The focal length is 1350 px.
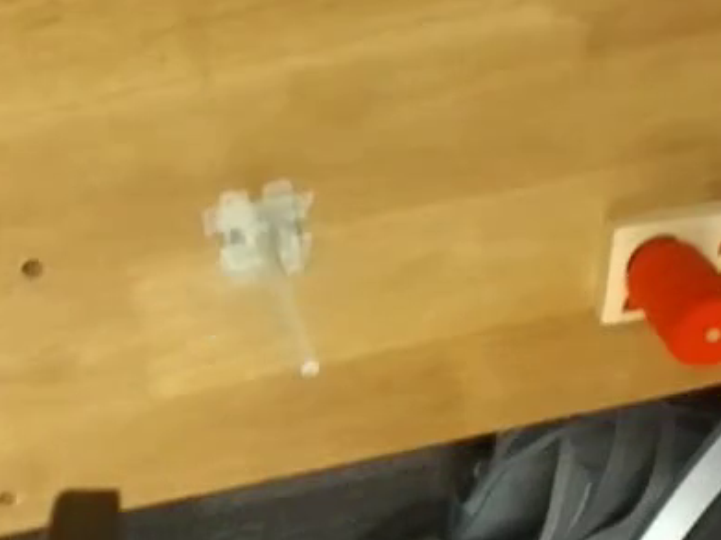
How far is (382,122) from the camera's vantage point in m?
0.570

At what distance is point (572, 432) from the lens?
1.454 metres

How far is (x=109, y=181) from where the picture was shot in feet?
1.809

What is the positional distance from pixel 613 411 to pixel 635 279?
84.8cm

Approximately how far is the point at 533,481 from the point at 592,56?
0.987 meters

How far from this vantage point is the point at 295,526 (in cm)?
169.3

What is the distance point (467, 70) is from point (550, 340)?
15.5cm

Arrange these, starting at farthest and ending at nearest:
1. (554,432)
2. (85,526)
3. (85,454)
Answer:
(554,432) > (85,454) > (85,526)

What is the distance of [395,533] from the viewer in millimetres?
1738

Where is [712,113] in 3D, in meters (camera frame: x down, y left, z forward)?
(-0.066, -0.150, 0.611)

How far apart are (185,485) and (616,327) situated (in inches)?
8.74

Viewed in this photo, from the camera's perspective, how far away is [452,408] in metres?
0.669

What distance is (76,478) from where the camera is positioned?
2.076 feet

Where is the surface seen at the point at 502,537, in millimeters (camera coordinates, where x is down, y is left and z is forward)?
(317, -166, 1602)

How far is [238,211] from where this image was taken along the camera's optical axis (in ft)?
1.887

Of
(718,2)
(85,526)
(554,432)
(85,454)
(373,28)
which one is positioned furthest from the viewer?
(554,432)

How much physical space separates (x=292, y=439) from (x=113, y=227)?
0.152m

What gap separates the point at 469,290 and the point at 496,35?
0.124 metres

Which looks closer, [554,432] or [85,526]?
[85,526]

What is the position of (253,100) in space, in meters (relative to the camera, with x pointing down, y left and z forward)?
(-0.068, 0.044, 0.549)

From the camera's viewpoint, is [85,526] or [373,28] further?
[373,28]

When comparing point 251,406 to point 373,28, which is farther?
point 251,406

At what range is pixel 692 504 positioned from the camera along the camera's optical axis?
1171 mm
